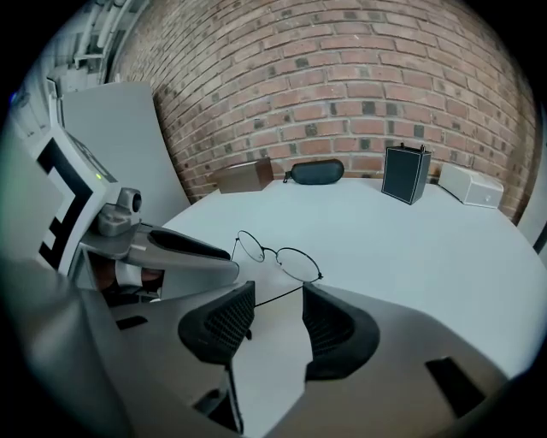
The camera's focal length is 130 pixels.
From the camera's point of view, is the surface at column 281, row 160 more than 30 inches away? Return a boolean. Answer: False
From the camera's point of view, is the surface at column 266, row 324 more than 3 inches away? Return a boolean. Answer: True
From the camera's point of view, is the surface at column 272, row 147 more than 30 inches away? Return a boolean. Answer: False
